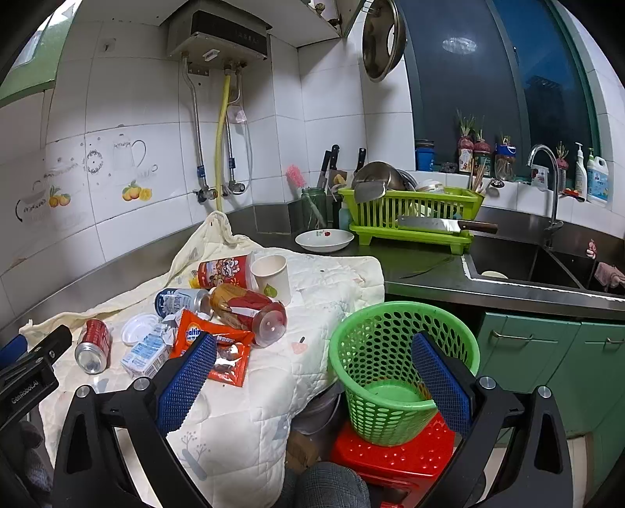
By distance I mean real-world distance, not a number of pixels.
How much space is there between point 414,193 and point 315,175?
0.561 meters

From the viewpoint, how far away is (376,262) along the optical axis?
0.557 m

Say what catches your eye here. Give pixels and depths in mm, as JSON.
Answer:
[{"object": "red stool", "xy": [391, 457], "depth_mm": 373}, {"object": "bench", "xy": [430, 273], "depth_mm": 542}, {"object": "green basket", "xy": [391, 351], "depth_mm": 528}]

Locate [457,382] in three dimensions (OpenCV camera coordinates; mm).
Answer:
(53, 42, 68)

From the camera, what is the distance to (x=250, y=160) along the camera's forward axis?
89.9 centimetres

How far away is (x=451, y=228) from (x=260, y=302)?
1.805ft

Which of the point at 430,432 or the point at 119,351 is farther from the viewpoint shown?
the point at 430,432

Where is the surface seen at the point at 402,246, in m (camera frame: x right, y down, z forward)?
(0.289, -0.060, 0.720)

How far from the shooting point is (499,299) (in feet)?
1.352

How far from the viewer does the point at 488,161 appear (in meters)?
0.711

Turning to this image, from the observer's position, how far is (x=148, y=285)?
1.786 feet

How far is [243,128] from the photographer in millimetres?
836

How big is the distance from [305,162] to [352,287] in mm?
716

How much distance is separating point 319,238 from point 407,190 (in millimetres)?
334

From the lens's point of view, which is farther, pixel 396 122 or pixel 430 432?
pixel 396 122

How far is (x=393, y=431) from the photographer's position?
338 mm

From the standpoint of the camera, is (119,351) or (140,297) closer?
(119,351)

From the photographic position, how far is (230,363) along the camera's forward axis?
29.4 centimetres
